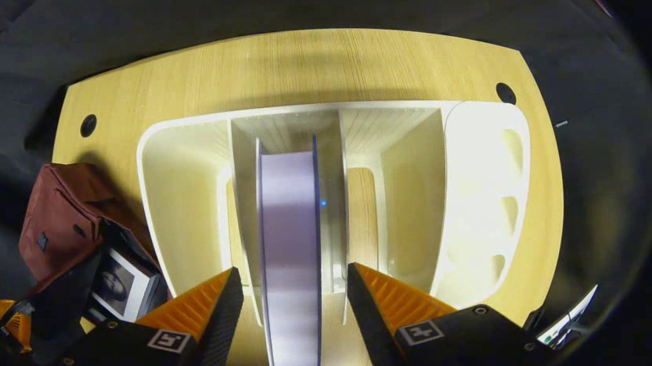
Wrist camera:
What is the distance between point (x=113, y=174) and point (x=175, y=56), measured point to point (inches)? Digits only.
Answer:
11
Point (x=216, y=164) is how far from point (x=262, y=2) (inches)? Digits only.
Answer:
10
Tell me: point (x=127, y=56) or point (x=140, y=148), which is nearer the camera?
Answer:
point (x=140, y=148)
